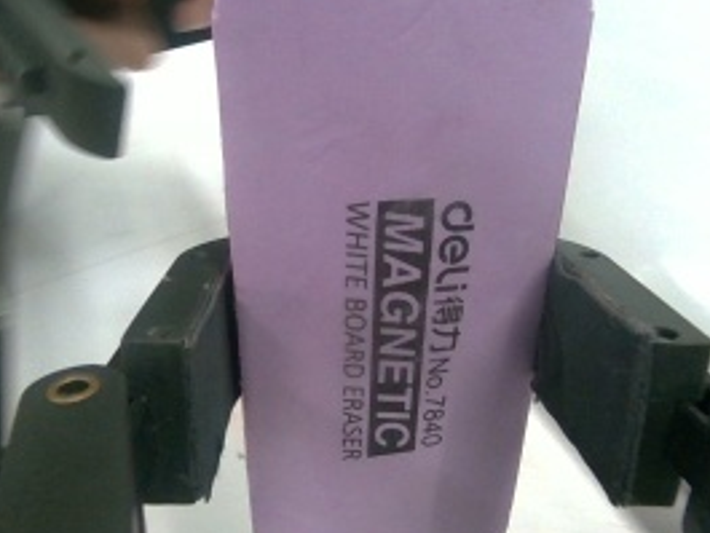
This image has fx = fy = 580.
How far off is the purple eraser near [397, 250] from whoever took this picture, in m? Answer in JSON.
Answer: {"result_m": 0.082}
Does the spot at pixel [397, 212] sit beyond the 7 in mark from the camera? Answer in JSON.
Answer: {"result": false}
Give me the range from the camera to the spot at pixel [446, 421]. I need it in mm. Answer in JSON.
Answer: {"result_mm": 94}
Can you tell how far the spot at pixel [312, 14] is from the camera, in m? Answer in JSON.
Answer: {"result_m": 0.068}
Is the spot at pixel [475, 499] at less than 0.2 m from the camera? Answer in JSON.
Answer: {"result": true}
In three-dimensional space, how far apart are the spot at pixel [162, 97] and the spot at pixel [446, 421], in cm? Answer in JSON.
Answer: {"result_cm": 42.0}
